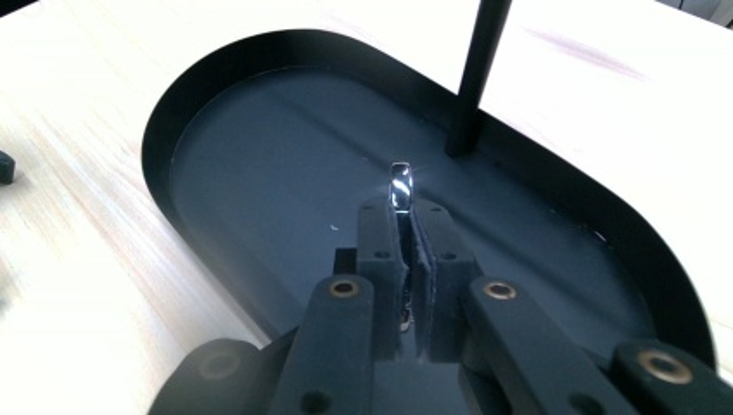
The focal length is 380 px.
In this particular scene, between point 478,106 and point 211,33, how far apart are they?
21.9 cm

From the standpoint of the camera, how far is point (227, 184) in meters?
0.222

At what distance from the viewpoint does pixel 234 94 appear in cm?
25.8

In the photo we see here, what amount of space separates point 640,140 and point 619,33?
0.100 metres

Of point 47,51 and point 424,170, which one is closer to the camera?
point 424,170

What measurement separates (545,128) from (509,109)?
2.6 centimetres

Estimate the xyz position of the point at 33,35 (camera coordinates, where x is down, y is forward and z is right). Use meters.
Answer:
(-0.137, 0.300, -0.266)

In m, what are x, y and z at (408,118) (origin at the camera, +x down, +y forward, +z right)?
(-0.056, 0.240, 0.027)

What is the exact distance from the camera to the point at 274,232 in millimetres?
205

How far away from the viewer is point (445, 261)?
7.5 cm

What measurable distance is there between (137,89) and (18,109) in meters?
0.082

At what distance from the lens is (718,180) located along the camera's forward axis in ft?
0.691

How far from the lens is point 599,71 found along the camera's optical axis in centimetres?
25.5

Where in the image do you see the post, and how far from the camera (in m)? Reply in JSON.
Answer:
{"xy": [474, 78], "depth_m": 0.174}

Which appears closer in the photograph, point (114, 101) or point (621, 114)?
point (621, 114)

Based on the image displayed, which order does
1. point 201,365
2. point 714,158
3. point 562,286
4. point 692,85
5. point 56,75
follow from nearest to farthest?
point 201,365 < point 562,286 < point 714,158 < point 692,85 < point 56,75

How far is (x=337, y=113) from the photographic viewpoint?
0.804 feet

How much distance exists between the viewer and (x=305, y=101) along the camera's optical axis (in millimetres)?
252
